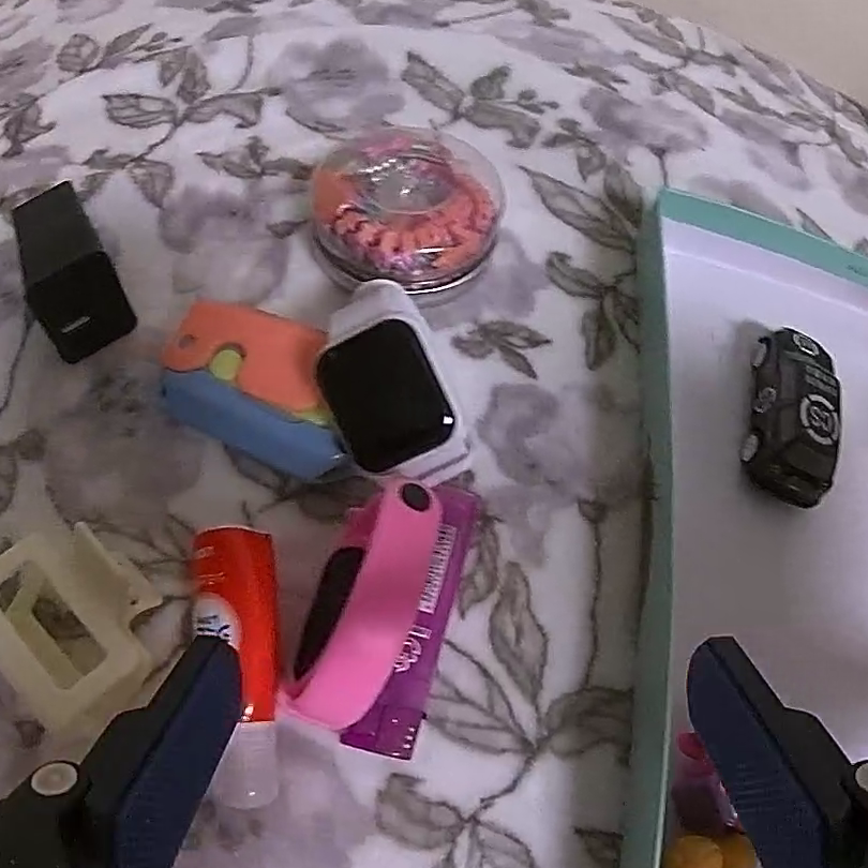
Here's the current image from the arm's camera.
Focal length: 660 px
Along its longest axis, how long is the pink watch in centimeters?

6.3 cm

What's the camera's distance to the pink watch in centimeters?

14.4 cm

